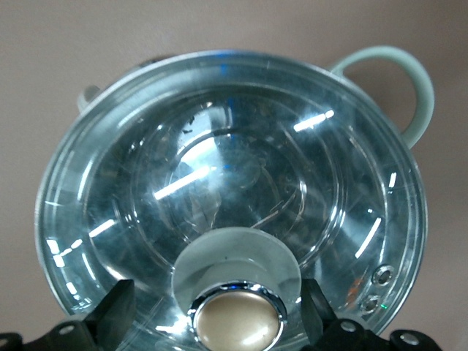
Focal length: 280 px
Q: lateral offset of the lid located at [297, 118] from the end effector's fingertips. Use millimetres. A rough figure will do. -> That's 49 millimetres right.
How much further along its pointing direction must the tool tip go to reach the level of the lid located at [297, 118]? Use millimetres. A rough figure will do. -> Approximately 23 millimetres.
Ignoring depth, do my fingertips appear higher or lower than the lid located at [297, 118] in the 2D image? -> In the 2D image, the fingertips appear lower than the lid located at [297, 118].
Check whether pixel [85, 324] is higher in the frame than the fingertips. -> No.
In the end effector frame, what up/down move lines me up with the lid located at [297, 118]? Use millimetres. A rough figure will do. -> Jog 98 millimetres up.
